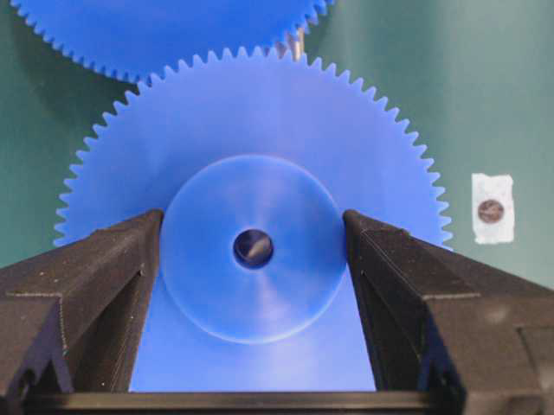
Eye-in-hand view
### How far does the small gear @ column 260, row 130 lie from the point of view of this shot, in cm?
I'd say 16.4cm.

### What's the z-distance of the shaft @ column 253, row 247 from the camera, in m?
Its depth is about 0.156m.

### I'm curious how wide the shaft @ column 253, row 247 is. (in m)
0.011m wide.

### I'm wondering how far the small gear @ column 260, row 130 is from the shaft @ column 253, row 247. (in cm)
Somewhere around 3.5cm.

